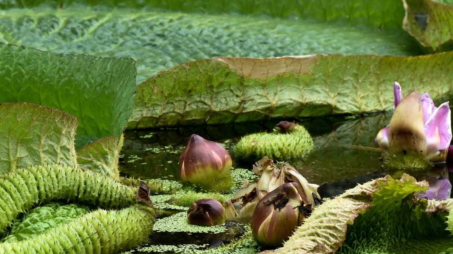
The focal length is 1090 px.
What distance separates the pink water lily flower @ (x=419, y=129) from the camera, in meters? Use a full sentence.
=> The camera sees the pink water lily flower @ (x=419, y=129) at a depth of 2.057 m.
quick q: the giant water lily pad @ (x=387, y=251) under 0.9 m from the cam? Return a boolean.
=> False
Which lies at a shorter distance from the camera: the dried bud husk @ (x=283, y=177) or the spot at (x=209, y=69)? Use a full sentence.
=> Looking at the dried bud husk @ (x=283, y=177) and the spot at (x=209, y=69), the camera sits closer to the dried bud husk @ (x=283, y=177).
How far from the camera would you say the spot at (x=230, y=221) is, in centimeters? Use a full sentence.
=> The depth of the spot at (x=230, y=221) is 180.7 cm.
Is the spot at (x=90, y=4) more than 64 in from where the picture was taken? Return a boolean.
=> True
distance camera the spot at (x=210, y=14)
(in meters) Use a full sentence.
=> Looking through the camera, the spot at (x=210, y=14) is about 2.799 m away.
